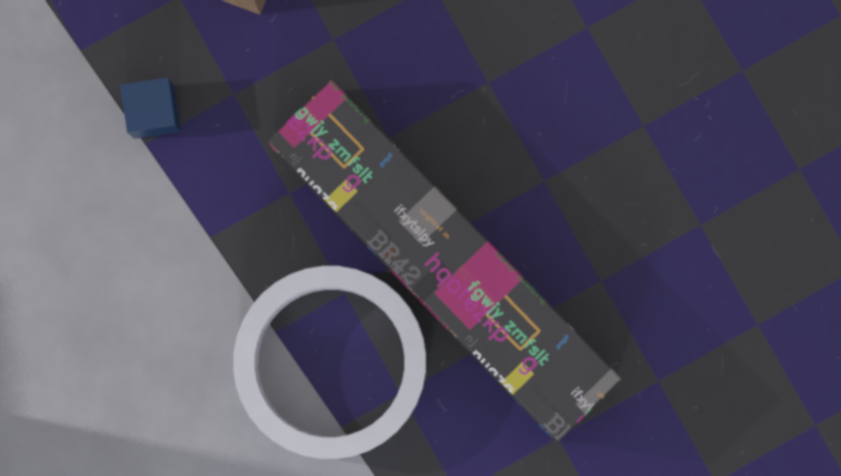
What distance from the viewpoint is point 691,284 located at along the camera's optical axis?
1024 mm

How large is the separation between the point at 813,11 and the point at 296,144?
281 millimetres

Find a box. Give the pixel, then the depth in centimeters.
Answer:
[443,261], 98.7 centimeters

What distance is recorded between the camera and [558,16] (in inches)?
40.75

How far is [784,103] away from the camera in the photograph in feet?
3.385

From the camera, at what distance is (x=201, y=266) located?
1024 millimetres

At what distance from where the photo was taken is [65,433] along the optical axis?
3.338ft

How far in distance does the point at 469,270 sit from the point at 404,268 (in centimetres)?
3.3

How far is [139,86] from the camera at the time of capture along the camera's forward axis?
1006 mm

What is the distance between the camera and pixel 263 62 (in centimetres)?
103.3

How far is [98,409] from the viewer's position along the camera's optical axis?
1018 mm

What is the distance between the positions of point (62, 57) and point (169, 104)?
70mm

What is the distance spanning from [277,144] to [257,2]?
0.251ft

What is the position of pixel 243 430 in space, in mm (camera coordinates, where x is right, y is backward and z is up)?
(-91, -1018, -99)

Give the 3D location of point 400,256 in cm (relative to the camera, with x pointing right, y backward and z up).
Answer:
(-1.0, -98.7, -0.9)
